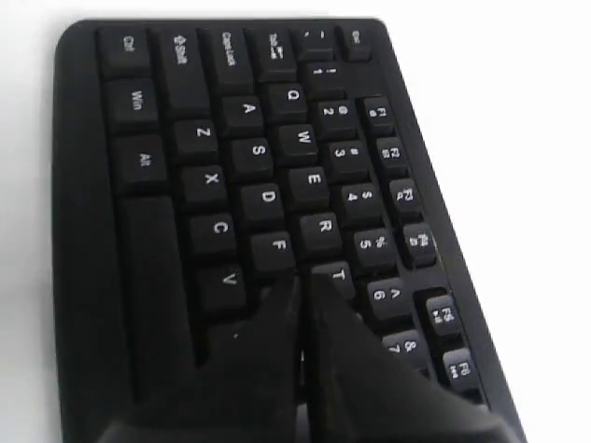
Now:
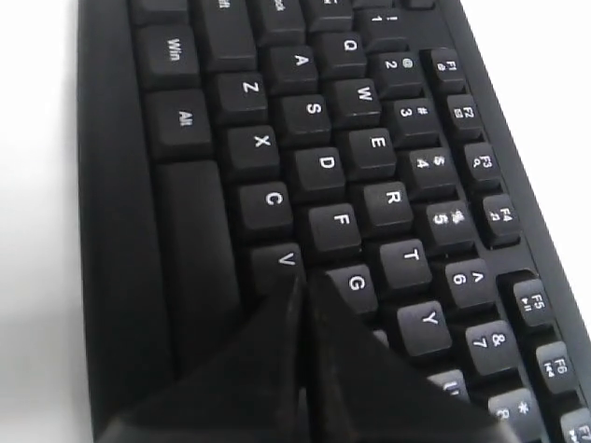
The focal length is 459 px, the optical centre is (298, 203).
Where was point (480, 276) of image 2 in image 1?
[397, 292]
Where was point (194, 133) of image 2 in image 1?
[152, 172]
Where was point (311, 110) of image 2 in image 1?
[256, 151]
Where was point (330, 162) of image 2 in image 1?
[272, 196]
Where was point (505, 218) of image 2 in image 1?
[422, 243]
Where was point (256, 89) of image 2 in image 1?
[208, 133]
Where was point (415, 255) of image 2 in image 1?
[341, 274]
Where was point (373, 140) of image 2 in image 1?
[310, 177]
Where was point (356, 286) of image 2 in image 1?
hidden
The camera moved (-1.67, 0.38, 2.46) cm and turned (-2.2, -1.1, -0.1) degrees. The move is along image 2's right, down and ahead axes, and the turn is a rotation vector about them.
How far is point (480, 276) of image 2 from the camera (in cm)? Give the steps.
Match in image 1: (397, 292)
Lens distortion: small
Without the rotation = (397, 292) rotated by (2.2, 1.1, 0.1) degrees = (405, 274)
Shift in x = 405 - 480 = -75 px
Pixels from centre = 405 - 298 = 107 px
Depth = (focal length · move right - pixels from centre · move ahead) / shift = (459 · (-1.67) - 107 · 2.46) / (-75) = (-766.53 - 263.22) / (-75) = -1029.75 / (-75) = 13.7 cm
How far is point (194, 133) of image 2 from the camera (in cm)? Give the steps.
Match in image 1: (152, 172)
Lens distortion: small
Without the rotation = (152, 172) rotated by (2.2, 1.1, 0.1) degrees = (161, 154)
Shift in x = 161 - 194 = -33 px
Pixels from centre = 161 - 298 = -137 px
Depth = (focal length · move right - pixels from centre · move ahead) / shift = (459 · (-1.67) - (-137) · 2.46) / (-33) = (-766.53 - (-337.02)) / (-33) = -429.51 / (-33) = 13.0 cm
